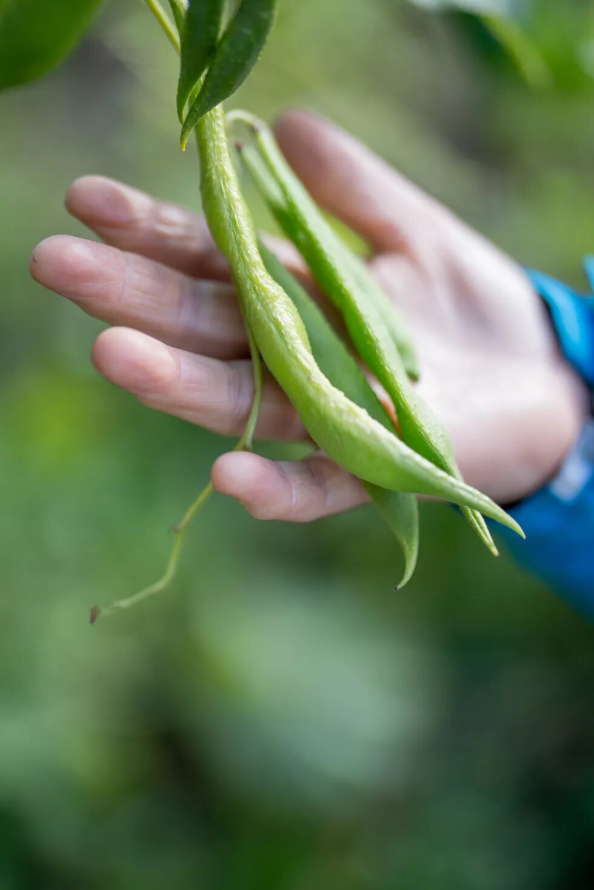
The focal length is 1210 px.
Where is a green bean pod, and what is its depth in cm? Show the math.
Pixel: (354, 305)
Edges: (240, 113), (493, 551)
Apparent size = sqrt((493 - 240)^2 + (551 - 113)^2) = 506 px
True size ≈ 13.6 cm
Distance from the camera = focal length * true size / apparent size = 1210 * 13.6 / 506 = 32.5 cm
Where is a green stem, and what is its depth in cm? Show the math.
Pixel: (193, 507)
Edges: (94, 621), (259, 354)
Apparent size = sqrt((259 - 94)^2 + (621 - 354)^2) = 314 px
True size ≈ 8.3 cm
Distance from the camera = focal length * true size / apparent size = 1210 * 8.3 / 314 = 32.0 cm
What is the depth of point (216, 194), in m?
0.295
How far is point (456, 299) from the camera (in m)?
0.444
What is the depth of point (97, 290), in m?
0.312
